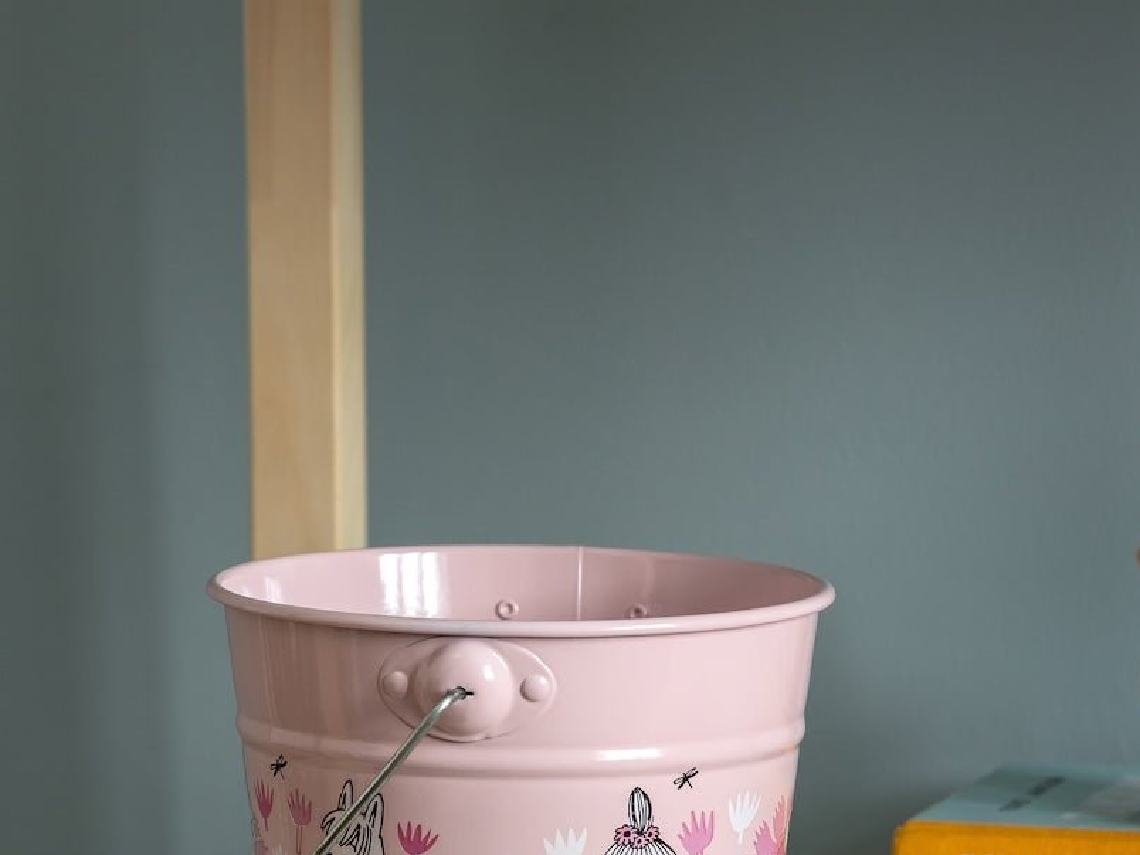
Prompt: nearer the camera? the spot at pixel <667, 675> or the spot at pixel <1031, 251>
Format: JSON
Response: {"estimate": "spot at pixel <667, 675>"}

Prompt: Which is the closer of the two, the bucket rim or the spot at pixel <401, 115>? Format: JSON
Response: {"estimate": "bucket rim"}

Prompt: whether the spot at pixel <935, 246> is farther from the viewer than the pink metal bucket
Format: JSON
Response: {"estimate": true}

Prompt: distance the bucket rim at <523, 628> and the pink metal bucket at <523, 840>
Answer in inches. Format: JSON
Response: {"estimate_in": 2.1}

